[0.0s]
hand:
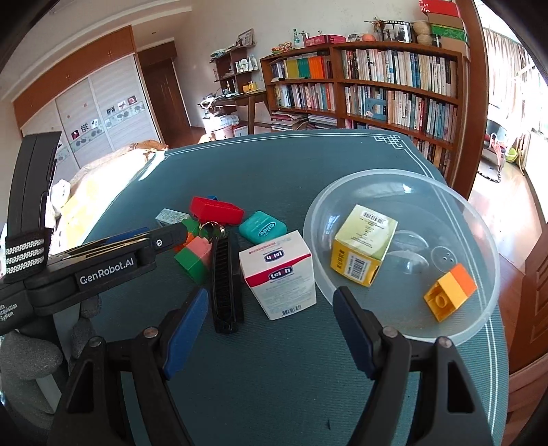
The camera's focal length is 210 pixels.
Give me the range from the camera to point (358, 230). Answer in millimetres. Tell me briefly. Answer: It's about 165 millimetres away.
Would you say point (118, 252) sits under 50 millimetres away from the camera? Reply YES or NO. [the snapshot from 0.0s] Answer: NO
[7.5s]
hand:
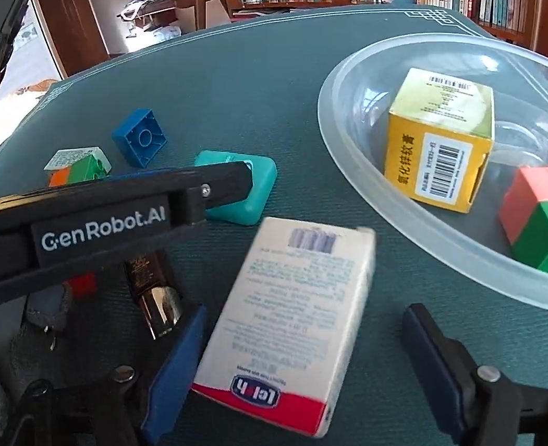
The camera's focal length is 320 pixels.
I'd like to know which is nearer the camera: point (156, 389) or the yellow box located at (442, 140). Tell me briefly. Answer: The closer one is point (156, 389).
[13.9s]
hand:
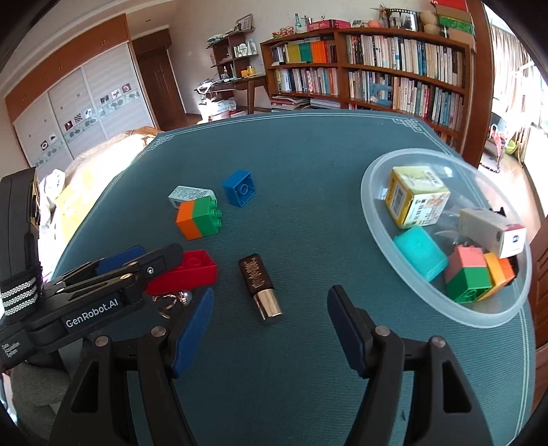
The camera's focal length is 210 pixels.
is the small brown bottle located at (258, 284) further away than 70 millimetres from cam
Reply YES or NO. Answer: YES
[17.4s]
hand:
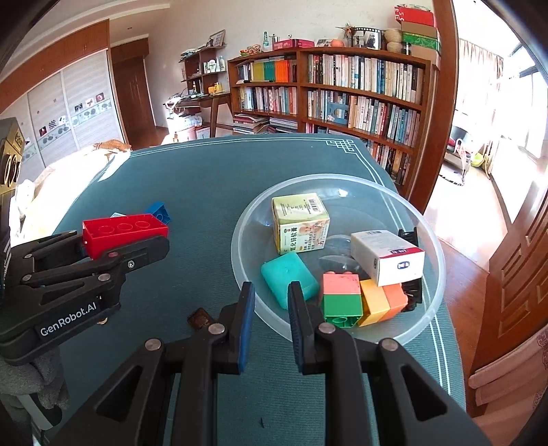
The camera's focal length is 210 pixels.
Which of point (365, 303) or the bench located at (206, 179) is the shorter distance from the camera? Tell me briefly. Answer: Should be point (365, 303).
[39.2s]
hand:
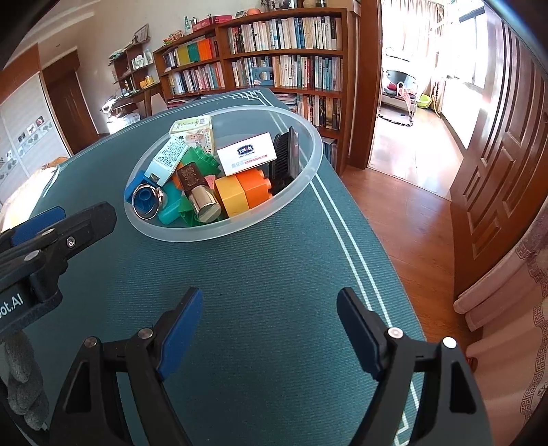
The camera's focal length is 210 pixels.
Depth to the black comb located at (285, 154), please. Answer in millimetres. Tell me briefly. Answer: Maybe 202 millimetres.
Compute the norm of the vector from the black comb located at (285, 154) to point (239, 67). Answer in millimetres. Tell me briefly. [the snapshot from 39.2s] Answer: I'd say 1352 millimetres.
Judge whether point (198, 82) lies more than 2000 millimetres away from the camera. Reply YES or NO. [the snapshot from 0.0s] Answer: YES
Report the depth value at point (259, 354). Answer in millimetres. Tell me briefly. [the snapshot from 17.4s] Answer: I'd say 158 millimetres.
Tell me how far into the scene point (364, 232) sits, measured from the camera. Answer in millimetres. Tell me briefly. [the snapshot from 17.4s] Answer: Close to 205 millimetres.
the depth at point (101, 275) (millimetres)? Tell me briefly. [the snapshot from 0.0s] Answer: Its depth is about 80 millimetres.
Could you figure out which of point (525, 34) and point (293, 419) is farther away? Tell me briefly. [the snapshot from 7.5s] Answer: Point (525, 34) is further.
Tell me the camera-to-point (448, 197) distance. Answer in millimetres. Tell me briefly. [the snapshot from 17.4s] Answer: Estimated at 1595 millimetres.
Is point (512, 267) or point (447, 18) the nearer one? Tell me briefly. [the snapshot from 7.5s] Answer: It looks like point (512, 267) is nearer.
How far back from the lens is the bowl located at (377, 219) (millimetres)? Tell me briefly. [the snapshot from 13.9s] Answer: 149 millimetres, roughly.
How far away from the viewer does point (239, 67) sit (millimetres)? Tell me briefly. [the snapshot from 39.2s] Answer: Depth: 1065 millimetres.
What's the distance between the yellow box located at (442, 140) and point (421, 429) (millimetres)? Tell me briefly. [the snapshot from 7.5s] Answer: About 108 millimetres apart.
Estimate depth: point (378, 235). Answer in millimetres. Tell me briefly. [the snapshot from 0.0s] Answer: I'd estimate 158 millimetres.
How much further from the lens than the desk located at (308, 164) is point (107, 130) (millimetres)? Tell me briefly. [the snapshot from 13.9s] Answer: Point (107, 130) is 1893 millimetres farther back.
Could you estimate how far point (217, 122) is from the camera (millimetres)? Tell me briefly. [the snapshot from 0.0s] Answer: I'd say 2402 millimetres.
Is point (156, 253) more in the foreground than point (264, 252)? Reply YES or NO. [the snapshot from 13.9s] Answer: YES
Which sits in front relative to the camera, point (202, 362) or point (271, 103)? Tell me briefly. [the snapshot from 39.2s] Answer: It looks like point (202, 362) is nearer.
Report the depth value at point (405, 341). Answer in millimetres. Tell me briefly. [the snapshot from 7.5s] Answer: Roughly 101 millimetres.
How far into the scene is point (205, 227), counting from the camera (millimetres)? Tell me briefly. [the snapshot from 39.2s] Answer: 145 millimetres from the camera.
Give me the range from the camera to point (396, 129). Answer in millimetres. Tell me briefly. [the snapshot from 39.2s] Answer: Roughly 1919 millimetres from the viewpoint.
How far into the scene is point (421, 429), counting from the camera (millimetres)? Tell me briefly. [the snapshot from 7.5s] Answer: Maybe 86 millimetres.
